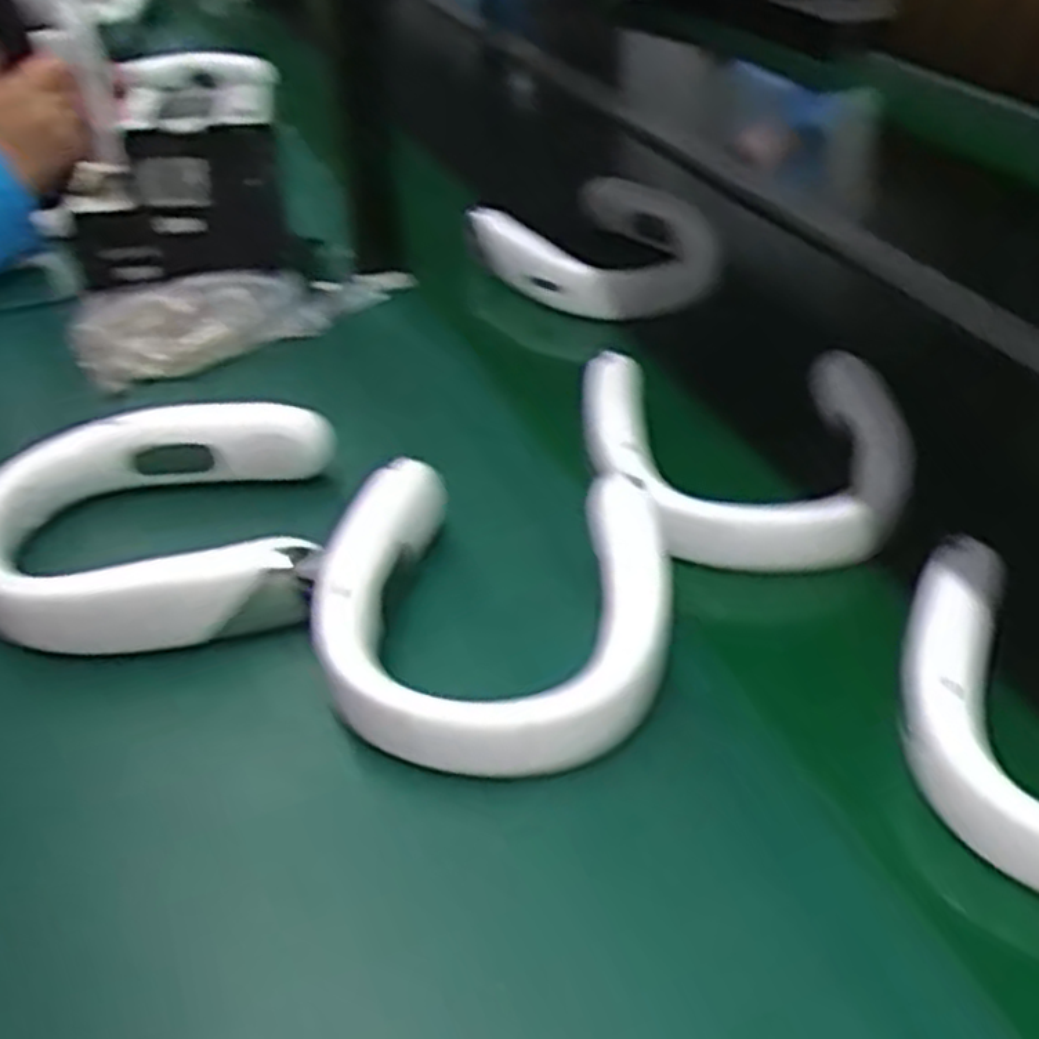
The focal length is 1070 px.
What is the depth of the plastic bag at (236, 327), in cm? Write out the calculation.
Opposite edges: (70, 344), (416, 281)
Physical size ≈ 27.9 cm
Size in the image = sqrt((416 - 70)^2 + (344 - 281)^2) = 352 px
Distance = focal length * physical size / size in the image = 1070 * 27.9 / 352 = 84.8 cm
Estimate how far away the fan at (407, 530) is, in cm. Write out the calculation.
Opposite edges: (311, 618), (671, 618)
Physical size ≈ 19.1 cm
Size in the image = 671 - 311 = 360 px
Distance = focal length * physical size / size in the image = 1070 * 19.1 / 360 = 56.8 cm
